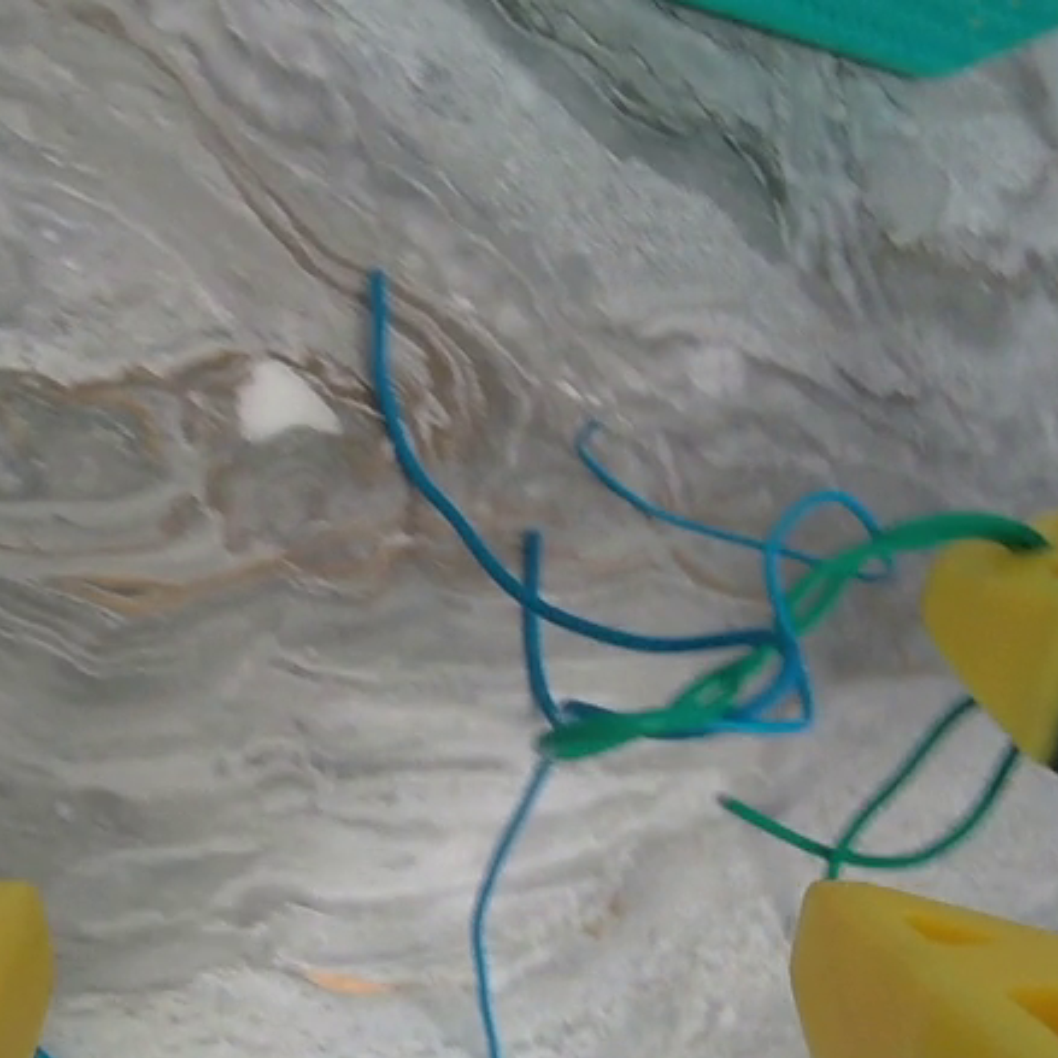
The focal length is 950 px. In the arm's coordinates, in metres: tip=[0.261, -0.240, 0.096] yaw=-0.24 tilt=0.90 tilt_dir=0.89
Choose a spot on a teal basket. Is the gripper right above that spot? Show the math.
Teal basket: at (917, 37)
Where the gripper would land: (192, 926)
Error right in the picture: about 0.219 m
Error up in the picture: about 0.287 m
Picture right, in the arm's axes = (cos(yaw), sin(yaw)) = (cos(-0.24), sin(-0.24)) = (0.971, -0.238)
Picture up, in the arm's axes = (-sin(yaw), cos(yaw)) = (0.238, 0.971)
Move = error right * picture right + error up * picture up = 0.219 * (0.971, -0.238) + 0.287 * (0.238, 0.971) = (0.281, 0.227) m
Goal = tip + move = (0.261, -0.240) + (0.281, 0.227) = (0.542, -0.013) m
Distance to move = sqrt(0.281^2 + 0.227^2) = 0.361 m
Lined up (within 0.02 m)? 0.361 >= 0.02, so no
